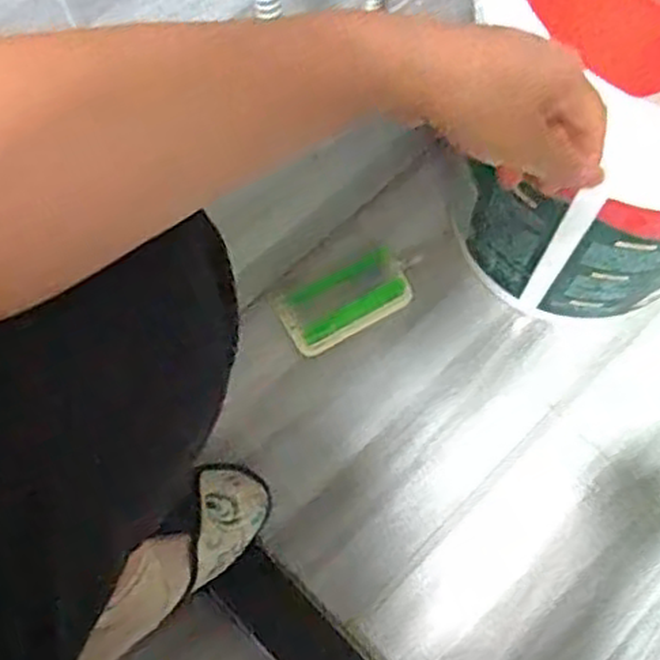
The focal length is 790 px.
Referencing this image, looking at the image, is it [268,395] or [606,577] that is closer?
[606,577]

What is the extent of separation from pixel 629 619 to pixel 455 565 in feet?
0.535

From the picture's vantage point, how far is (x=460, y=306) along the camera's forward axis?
81.1 centimetres

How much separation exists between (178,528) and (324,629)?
6.59 inches

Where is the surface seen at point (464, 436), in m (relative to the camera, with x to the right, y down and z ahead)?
(0.134, 0.106, 0.771)

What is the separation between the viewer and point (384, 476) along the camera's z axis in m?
0.764

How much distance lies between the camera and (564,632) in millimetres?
699

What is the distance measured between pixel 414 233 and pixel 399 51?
53.7 centimetres

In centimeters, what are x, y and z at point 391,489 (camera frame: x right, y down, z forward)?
(6.0, 15.5, 75.9)

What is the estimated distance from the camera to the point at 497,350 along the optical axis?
0.796 m

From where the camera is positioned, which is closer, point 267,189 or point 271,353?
point 267,189

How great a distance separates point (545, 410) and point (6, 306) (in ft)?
1.927

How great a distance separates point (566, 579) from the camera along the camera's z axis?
0.714 metres

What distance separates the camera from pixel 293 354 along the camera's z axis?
0.803 m

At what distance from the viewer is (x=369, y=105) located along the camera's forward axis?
0.318m

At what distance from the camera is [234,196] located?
0.675m

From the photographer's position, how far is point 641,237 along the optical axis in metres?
0.601

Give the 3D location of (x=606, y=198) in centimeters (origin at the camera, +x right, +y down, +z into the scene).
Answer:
(20.2, -9.6, 56.9)

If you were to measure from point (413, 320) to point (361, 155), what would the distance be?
17.3cm

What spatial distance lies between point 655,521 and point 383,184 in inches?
17.29

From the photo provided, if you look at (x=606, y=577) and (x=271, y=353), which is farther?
(x=271, y=353)
